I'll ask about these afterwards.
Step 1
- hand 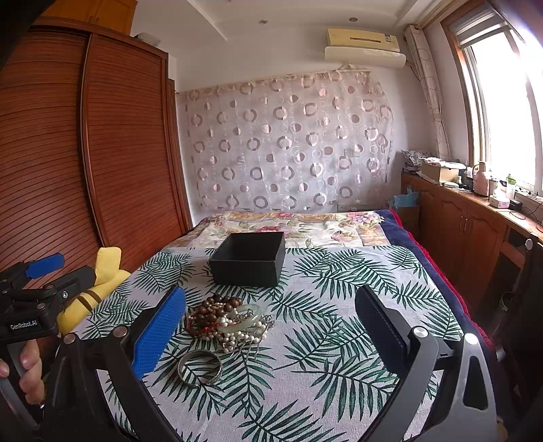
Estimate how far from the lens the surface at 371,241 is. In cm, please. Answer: 106.7 centimeters
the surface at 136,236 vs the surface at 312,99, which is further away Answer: the surface at 312,99
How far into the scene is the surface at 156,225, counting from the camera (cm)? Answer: 120.1 centimeters
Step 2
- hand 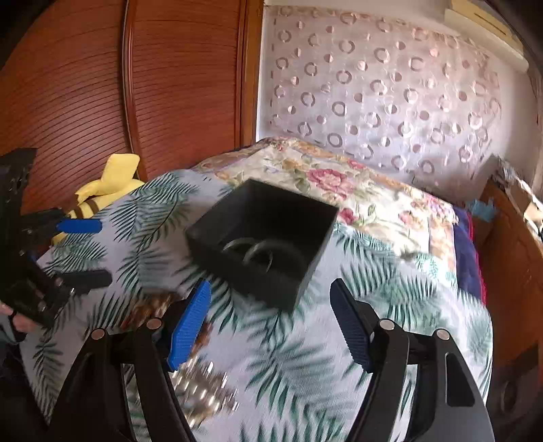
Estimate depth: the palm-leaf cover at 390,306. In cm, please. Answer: 20.1 centimeters
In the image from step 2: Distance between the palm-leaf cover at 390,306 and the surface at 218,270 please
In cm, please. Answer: 19.8 centimeters
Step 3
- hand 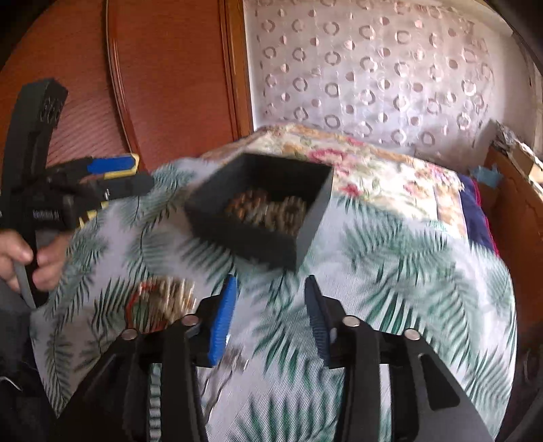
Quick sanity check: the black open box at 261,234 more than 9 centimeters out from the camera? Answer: yes
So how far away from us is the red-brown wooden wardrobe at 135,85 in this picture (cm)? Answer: 59.1 centimeters
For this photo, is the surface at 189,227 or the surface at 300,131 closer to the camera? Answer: the surface at 189,227
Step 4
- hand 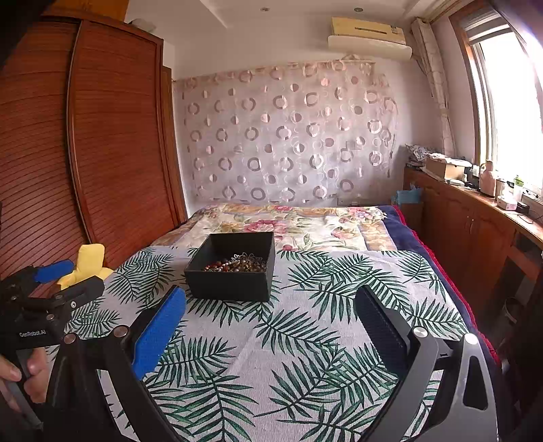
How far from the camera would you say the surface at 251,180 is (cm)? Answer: 217.5 centimeters
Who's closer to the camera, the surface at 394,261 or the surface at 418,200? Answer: the surface at 394,261
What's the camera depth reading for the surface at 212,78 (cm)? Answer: 176.1 centimeters
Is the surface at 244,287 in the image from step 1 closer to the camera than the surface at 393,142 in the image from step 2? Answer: yes
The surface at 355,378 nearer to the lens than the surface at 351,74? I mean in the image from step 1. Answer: yes
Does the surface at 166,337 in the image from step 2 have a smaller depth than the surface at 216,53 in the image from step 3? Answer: yes
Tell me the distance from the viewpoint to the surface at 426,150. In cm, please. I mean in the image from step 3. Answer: 141.2 centimeters
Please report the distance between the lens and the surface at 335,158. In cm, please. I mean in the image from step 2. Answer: 123.9 centimeters
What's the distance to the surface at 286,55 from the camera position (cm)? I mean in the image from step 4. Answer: 158.0 centimeters
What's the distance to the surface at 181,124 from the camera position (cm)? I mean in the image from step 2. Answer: 88.7 centimeters
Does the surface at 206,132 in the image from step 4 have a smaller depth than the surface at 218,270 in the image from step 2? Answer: no
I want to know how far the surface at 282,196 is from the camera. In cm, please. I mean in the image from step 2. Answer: 26.7 centimeters
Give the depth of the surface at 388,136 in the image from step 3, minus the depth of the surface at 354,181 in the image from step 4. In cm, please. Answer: -42.0 centimeters
